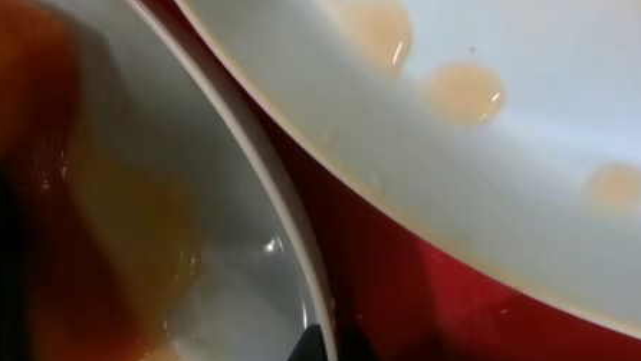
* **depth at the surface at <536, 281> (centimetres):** 7.4
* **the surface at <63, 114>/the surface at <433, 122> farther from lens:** surface at <63, 114>
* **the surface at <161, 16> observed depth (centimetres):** 8.6
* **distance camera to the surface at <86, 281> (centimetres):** 10.5
